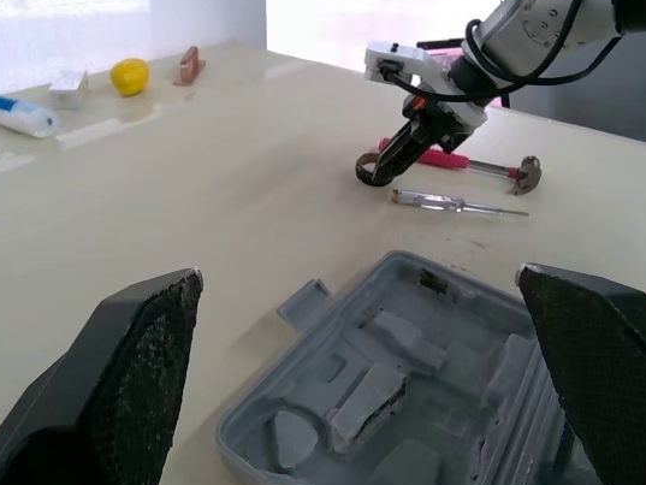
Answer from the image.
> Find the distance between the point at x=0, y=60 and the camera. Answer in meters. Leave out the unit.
0.615
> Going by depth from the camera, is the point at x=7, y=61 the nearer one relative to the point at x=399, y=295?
no
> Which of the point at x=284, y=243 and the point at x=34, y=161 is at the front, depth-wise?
point at x=284, y=243
